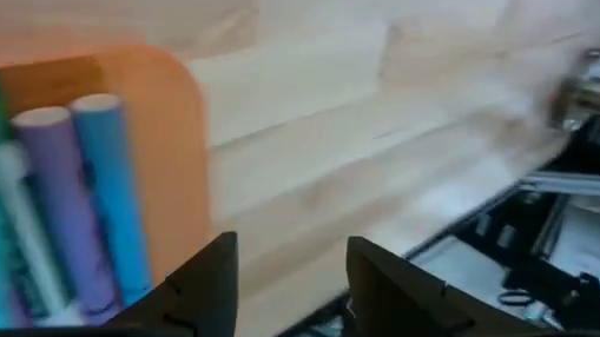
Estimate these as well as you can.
Compared with the fingertips, the ribbed purple marker @ (43, 124) sits off to the side by 3.2 in left.
Along the gripper's pointing direction, the ribbed purple marker @ (43, 124) lies ahead of the fingertips by 0.9 in.
